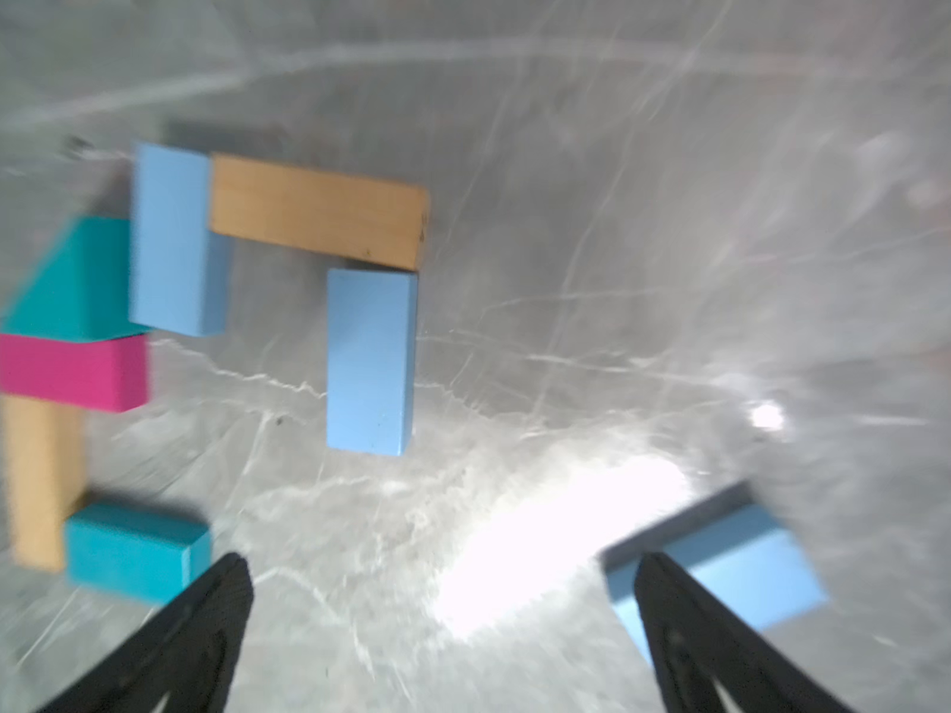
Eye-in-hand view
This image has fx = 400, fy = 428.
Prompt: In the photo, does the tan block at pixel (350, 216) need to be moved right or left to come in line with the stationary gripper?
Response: right

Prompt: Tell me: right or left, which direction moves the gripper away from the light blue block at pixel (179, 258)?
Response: right

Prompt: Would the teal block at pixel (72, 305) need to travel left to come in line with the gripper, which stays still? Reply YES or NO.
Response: NO

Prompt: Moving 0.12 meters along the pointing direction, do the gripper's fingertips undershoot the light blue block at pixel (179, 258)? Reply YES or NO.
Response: NO

